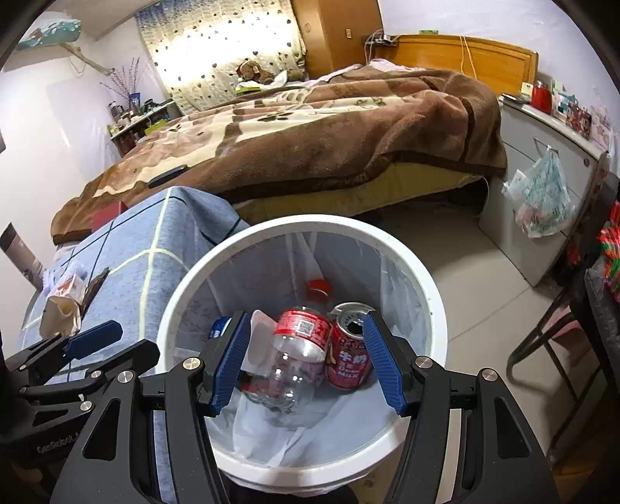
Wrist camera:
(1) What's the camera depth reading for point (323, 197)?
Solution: Point (323, 197) sits 22.9in from the camera.
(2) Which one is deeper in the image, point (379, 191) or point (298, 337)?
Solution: Comparing point (298, 337) with point (379, 191), the object at greater depth is point (379, 191).
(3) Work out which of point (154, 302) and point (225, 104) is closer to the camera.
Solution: Between point (154, 302) and point (225, 104), the lens is nearest to point (154, 302).
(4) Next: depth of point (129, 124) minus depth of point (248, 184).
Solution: How much farther point (129, 124) is than point (248, 184) from the camera: 40.4in.
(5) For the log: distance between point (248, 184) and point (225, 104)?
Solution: Going straight from point (248, 184) to point (225, 104) covers 47.4in.
